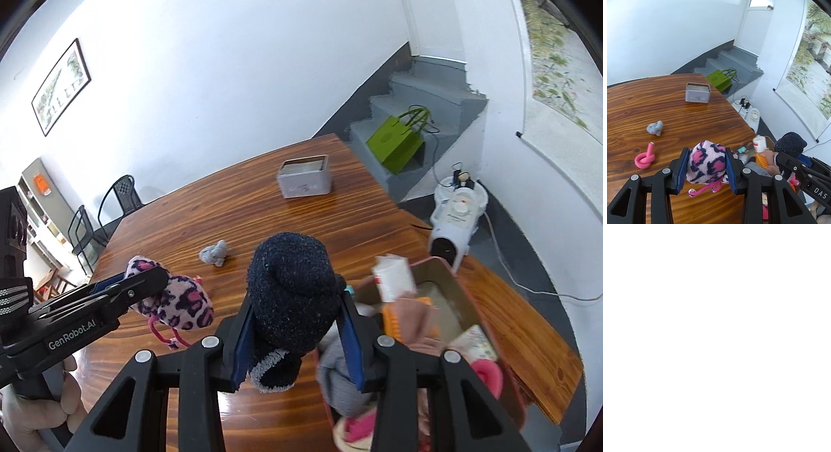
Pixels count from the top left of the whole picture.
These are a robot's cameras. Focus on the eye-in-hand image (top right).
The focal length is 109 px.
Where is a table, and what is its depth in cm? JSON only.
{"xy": [617, 108], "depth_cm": 38.1}
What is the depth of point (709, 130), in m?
0.389
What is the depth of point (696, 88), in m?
0.469
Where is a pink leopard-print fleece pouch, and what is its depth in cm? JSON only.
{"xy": [707, 166], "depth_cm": 9.2}
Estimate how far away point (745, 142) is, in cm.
37.9
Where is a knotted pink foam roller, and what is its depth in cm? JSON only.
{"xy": [645, 158], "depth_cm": 25.1}
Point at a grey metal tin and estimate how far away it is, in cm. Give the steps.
Position in the image: (698, 92)
Opposite edges: (685, 91), (710, 93)
Size in the image = √((710 − 685)² + (93 − 91)²) = 25 px
Real size ≈ 10.9 cm
Depth = focal length × real size / size in the image = 109 × 10.9 / 25 = 47.5 cm
